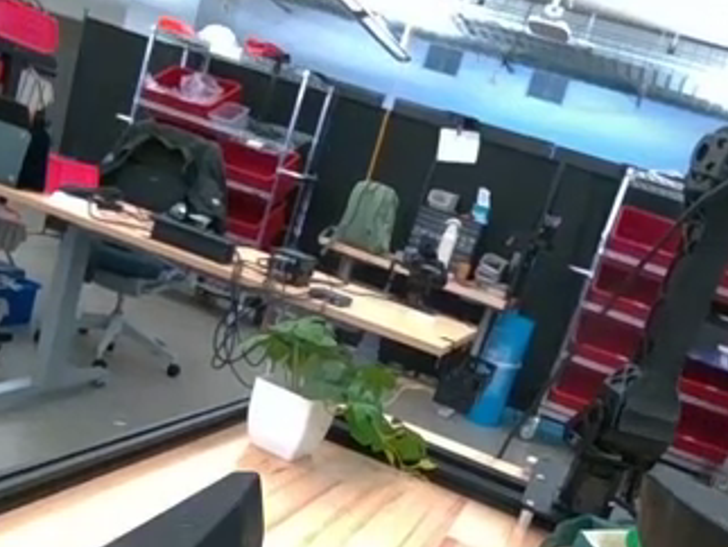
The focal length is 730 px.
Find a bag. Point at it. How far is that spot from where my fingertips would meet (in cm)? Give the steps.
Where the fingertips would meet: pixel (458, 512), depth: about 11.0 cm
Bag: pixel (367, 227), depth: about 400.8 cm
Forward = object depth - fingertip depth = 400.8 - 11.0 = 389.8 cm
Right of the fingertips: about -13.8 cm
Down from the fingertips: about -87.9 cm
Total distance = sqrt(forward^2 + right^2 + down^2) = sqrt(389.8^2 + (-13.8)^2 + (-87.9)^2) = 399.8 cm
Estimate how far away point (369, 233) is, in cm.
400.4
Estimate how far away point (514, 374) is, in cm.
380.4
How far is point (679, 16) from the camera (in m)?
3.917
